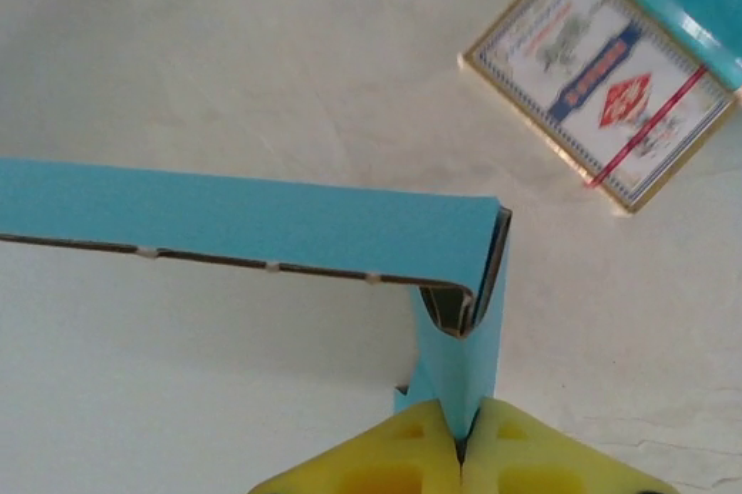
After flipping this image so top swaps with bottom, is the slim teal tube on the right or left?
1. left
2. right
2
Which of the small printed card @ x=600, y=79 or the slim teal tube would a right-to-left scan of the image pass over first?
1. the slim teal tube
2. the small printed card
1
